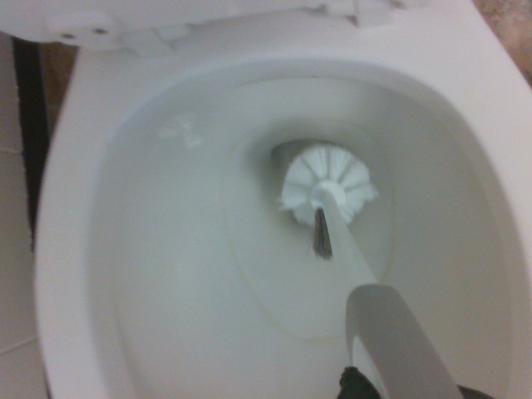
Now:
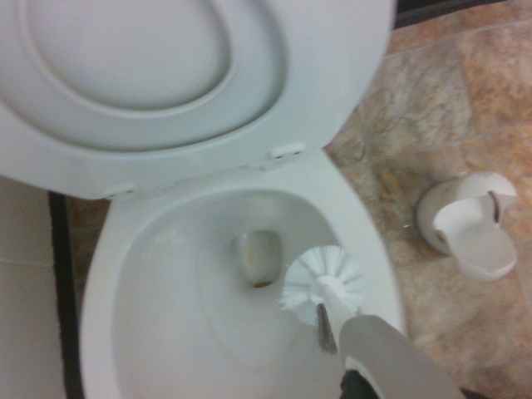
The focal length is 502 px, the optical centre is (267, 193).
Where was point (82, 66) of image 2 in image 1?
out of view
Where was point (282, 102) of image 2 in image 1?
out of view
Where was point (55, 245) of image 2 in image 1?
[27, 126]
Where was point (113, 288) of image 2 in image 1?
[80, 207]
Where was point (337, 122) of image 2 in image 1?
out of view
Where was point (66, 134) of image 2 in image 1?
out of view
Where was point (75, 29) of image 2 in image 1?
out of view
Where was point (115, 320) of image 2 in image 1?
[80, 260]
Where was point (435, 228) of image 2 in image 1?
out of view
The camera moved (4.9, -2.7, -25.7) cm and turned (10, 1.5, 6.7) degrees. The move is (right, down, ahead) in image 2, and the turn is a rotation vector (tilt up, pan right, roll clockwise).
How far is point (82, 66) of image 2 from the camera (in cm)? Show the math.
Same point in image 1: out of view, so can't triangulate
Estimated depth ≈ 38.4 cm
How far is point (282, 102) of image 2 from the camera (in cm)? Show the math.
Same point in image 1: out of view, so can't triangulate
Estimated depth ≈ 44.0 cm
